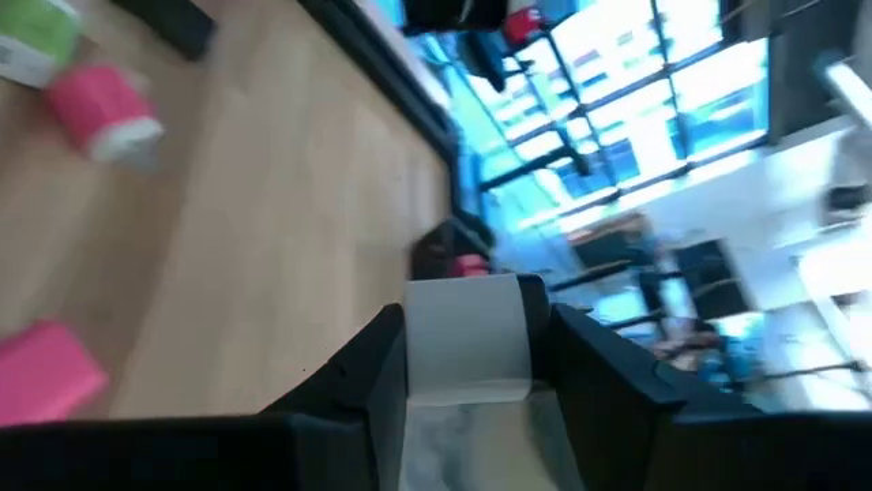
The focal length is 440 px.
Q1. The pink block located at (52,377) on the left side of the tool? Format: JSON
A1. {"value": true}

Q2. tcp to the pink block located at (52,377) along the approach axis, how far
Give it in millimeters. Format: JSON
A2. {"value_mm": 28}

